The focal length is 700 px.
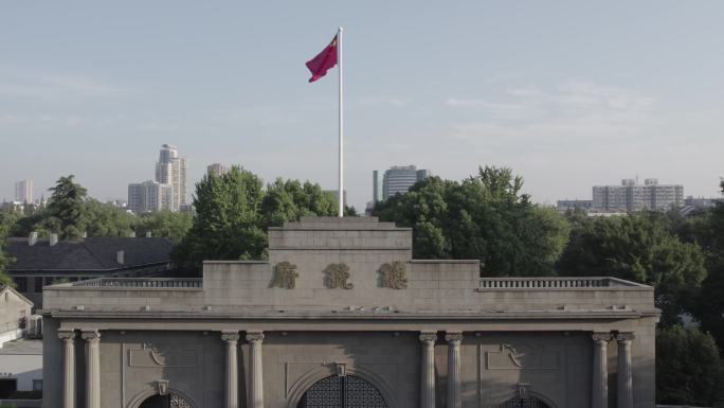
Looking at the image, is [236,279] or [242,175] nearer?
[236,279]

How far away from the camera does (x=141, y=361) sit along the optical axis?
85.0 ft

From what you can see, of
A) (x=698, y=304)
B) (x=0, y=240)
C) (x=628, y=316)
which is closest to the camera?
(x=628, y=316)

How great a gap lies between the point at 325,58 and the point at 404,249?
8.75 m

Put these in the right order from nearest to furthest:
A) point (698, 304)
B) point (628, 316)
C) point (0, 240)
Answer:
point (628, 316)
point (698, 304)
point (0, 240)

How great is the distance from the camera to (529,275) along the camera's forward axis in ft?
148

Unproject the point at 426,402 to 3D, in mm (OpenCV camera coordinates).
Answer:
(2319, 7169, 25359)

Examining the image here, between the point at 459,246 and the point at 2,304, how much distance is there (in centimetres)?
3186

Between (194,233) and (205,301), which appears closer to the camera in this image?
(205,301)

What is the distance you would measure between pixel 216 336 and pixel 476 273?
9.81 m

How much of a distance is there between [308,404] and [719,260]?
3471 centimetres

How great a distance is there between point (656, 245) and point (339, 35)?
29346mm

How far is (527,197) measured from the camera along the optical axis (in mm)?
59688

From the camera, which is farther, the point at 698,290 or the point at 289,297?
the point at 698,290

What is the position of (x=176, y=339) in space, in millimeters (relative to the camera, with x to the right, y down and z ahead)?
(-6852, 4998, 25828)

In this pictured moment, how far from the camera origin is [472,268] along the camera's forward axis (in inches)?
1003

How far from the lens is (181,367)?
25875mm

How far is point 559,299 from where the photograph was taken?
25531 mm

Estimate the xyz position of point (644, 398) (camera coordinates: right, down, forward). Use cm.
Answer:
(1030, 711, 2556)

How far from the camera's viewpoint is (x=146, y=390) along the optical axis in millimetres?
25891

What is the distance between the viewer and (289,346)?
2591 cm

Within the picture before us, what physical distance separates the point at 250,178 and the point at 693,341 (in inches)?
1413

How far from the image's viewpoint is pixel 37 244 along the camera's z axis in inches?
2616
